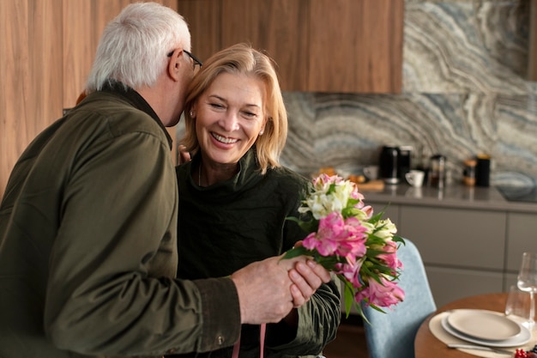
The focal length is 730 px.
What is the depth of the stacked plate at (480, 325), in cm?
245.7
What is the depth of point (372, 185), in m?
4.738
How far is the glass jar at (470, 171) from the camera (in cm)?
491.0
